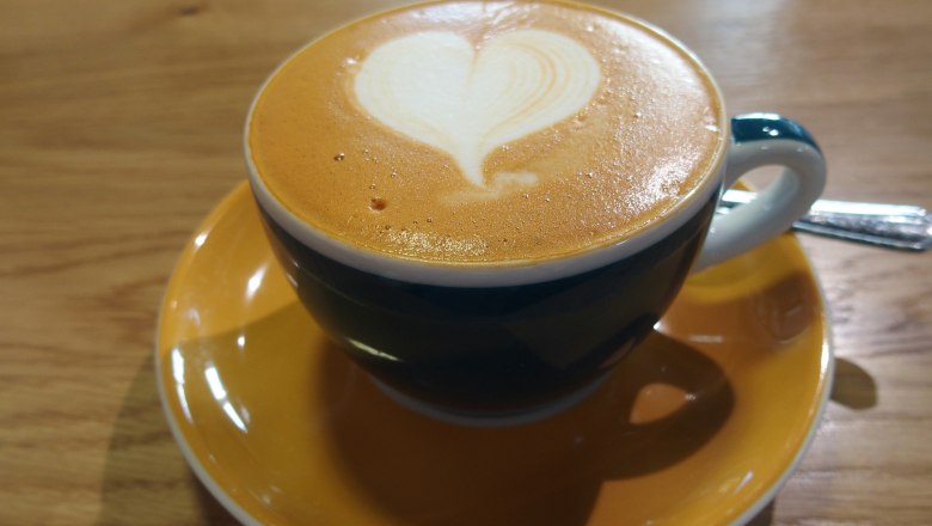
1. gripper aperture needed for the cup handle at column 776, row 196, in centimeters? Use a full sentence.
Side to side, the width of the cup handle at column 776, row 196 is about 2.0 cm.
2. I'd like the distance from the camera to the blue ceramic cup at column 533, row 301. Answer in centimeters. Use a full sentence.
Along the camera's viewing axis, the blue ceramic cup at column 533, row 301 is 19.2 cm out.
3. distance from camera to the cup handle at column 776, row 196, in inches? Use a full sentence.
Seen from the camera, the cup handle at column 776, row 196 lies at a depth of 9.4 in.
